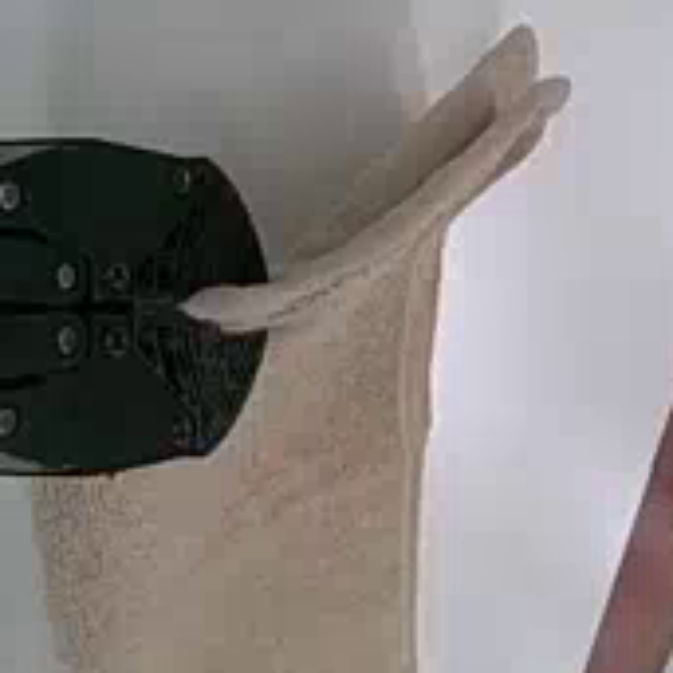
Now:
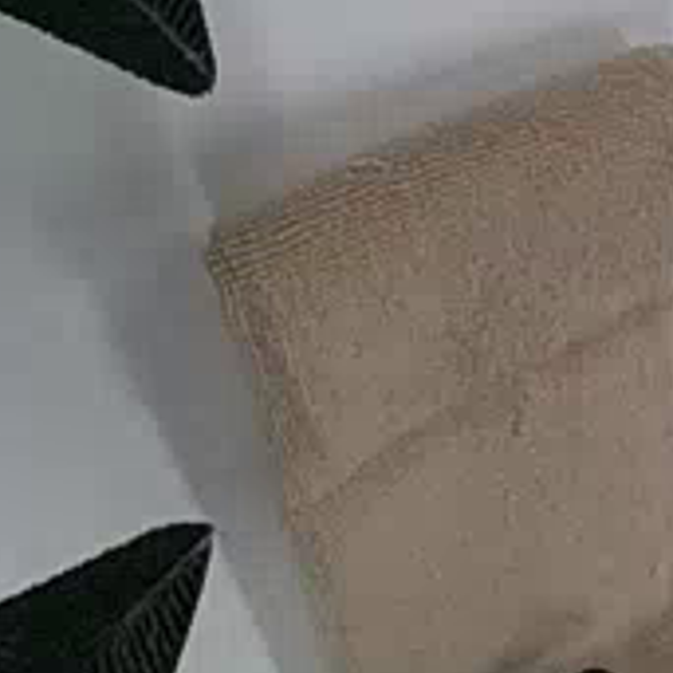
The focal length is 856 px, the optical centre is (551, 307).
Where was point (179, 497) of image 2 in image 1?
out of view
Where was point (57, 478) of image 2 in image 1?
out of view
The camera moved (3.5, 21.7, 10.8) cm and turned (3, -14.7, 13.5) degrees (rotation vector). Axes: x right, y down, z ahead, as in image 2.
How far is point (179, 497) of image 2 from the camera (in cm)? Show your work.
In image 1: out of view, so can't triangulate
Depth ≈ 24.2 cm
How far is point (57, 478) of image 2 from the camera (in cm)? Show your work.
In image 1: out of view, so can't triangulate
Depth ≈ 21.9 cm
